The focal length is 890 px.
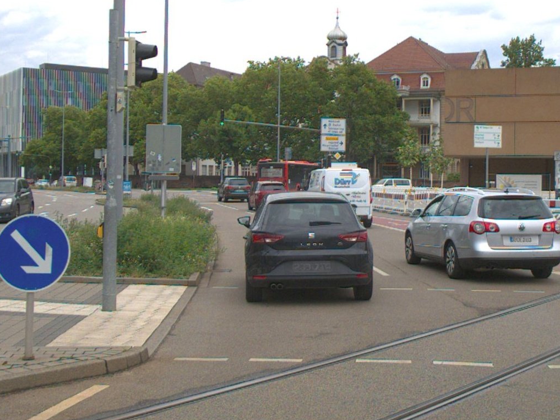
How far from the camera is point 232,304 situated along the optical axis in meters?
12.2

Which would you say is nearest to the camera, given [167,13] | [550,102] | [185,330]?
[185,330]

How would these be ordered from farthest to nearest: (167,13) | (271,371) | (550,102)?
(550,102) → (167,13) → (271,371)

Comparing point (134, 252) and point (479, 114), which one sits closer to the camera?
point (134, 252)

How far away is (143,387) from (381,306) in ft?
17.5

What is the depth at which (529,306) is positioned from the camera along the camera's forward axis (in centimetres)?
1179

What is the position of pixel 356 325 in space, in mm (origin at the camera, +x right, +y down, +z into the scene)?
(880, 1259, 10225)

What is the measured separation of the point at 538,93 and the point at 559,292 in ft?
120

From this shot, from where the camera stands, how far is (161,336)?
9.57 m

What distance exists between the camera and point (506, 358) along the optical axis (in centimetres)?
805

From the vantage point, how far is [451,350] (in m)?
8.48

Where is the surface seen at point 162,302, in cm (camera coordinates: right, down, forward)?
(-160, 120, 1232)

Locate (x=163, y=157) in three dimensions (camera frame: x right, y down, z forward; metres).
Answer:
(-4.05, -1.77, 31.24)

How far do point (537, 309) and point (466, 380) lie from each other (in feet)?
15.1

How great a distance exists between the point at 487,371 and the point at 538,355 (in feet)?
3.27

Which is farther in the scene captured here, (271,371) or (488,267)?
(488,267)

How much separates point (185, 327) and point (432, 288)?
5034 millimetres

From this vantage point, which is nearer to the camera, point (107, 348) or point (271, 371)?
point (271, 371)

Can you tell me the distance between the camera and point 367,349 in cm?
862

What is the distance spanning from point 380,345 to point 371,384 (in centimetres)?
184

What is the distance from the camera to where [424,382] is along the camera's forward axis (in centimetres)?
710

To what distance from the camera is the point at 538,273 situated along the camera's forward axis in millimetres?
14921

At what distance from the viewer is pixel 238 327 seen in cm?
1013
